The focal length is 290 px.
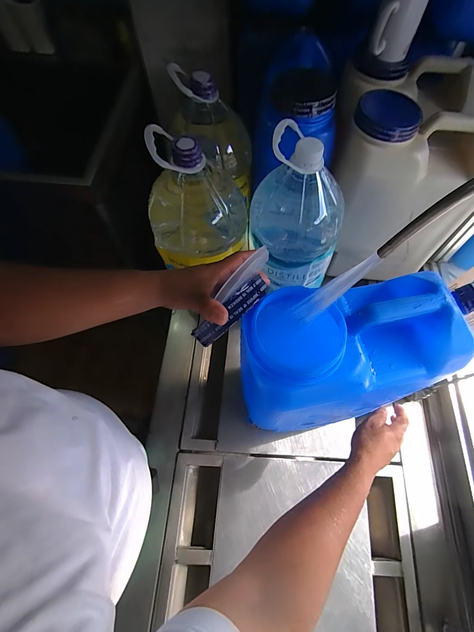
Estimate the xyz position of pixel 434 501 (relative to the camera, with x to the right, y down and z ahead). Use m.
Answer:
(0.469, 0.437, 0.603)

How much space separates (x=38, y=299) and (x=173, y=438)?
18.65 inches

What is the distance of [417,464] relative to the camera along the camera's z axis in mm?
635

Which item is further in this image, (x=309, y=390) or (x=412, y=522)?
(x=412, y=522)

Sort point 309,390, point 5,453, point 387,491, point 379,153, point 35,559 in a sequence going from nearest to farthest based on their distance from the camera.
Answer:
1. point 35,559
2. point 5,453
3. point 309,390
4. point 379,153
5. point 387,491

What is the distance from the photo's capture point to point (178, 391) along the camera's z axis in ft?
2.456

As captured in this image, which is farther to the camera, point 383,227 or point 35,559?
point 383,227

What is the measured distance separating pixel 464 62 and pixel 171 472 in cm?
115.4

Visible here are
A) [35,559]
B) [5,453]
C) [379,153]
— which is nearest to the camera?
[35,559]

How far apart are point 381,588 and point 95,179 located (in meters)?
1.284

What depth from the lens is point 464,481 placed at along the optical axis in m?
0.578

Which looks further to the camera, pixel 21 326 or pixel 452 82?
pixel 452 82

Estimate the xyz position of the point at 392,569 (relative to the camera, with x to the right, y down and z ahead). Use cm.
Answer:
(33.5, 54.1, 54.3)

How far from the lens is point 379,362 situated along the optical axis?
38.2 centimetres

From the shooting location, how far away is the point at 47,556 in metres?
0.204

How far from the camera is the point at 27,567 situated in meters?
0.189

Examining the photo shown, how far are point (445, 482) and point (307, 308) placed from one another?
2.050 feet

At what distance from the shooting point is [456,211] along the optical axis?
2.066 ft

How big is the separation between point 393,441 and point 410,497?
331mm

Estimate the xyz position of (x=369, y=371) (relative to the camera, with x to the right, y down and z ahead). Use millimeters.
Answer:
(182, 76, 369)

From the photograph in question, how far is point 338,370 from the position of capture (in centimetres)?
33.9

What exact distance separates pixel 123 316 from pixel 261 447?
1.520ft

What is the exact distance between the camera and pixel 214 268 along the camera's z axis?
0.381 metres
